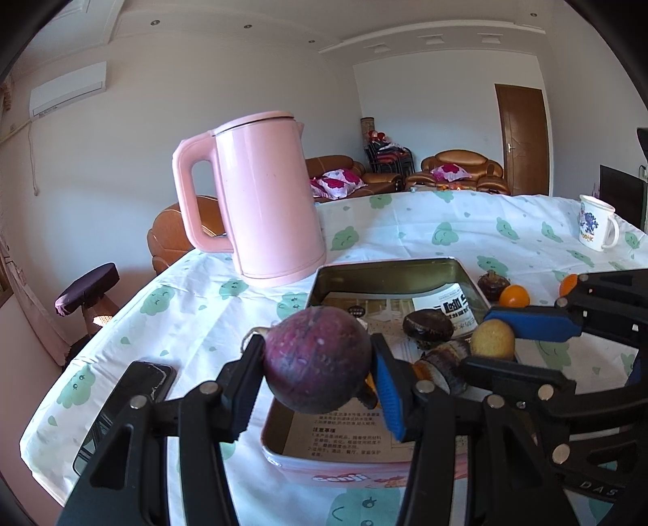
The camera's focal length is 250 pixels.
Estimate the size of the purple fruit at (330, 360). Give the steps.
Physical span: about 4.4 cm
Edge pixels: (264, 360), (371, 360)
Apparent span = 371 - 264 = 107 px
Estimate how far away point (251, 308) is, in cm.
29.4
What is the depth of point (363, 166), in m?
3.750
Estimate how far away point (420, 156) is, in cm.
374.7
